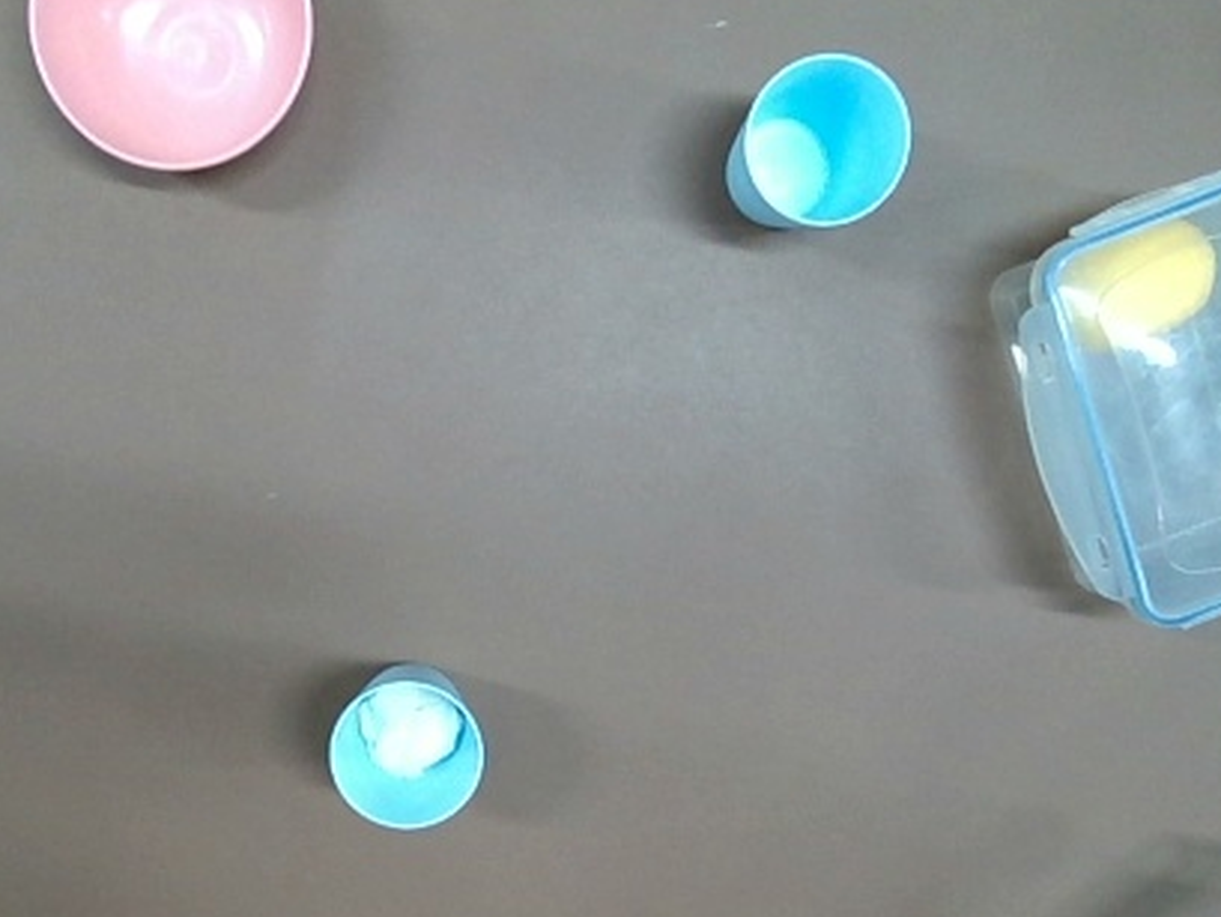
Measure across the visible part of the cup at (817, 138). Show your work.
Real size ≈ 8.2 cm
Edges: (817, 55), (817, 228)
Size in pixels = 228 − 55 = 173 px
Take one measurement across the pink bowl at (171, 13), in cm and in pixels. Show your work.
Real size ≈ 13.2 cm
Edges: (31, 17), (311, 17)
Size in pixels = 311 − 31 = 280 px
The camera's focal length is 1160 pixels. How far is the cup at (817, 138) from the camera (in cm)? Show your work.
Depth = focal length × real size / size in pixels = 1160 × 8.2 / 173 = 55.0 cm
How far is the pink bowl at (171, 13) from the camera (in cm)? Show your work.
Depth = focal length × real size / size in pixels = 1160 × 13.2 / 280 = 54.7 cm
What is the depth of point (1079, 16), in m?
0.59
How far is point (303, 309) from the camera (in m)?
0.61
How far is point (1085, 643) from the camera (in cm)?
65.0
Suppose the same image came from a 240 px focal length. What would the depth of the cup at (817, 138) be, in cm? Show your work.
Depth = focal length × real size / size in pixels = 240 × 8.2 / 173 = 11.4 cm
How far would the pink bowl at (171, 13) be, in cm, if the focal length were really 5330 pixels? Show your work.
Depth = focal length × real size / size in pixels = 5330 × 13.2 / 280 = 251.3 cm
